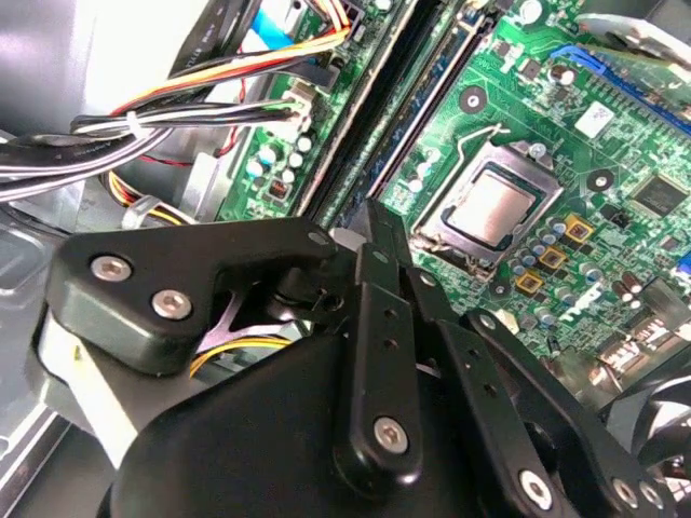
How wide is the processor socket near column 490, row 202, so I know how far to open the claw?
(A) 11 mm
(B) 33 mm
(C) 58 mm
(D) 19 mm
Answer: (C)
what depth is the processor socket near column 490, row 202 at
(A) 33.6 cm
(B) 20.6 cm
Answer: (B)
